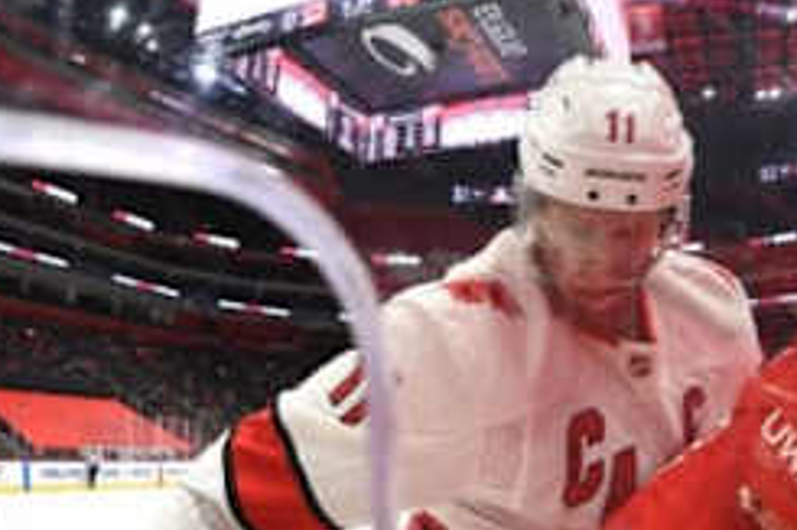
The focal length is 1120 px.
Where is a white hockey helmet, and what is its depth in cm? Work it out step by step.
Position in the image: (606, 138)
Opposite edges: (531, 108), (691, 170)
Size in the image = √((691 − 531)² + (170 − 108)²) = 172 px
Real size ≈ 21.8 cm
Distance from the camera = focal length × real size ÷ size in the image = 1120 × 21.8 ÷ 172 = 142.0 cm
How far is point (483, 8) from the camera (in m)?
1.270
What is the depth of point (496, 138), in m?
1.404
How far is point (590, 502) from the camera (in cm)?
166.7
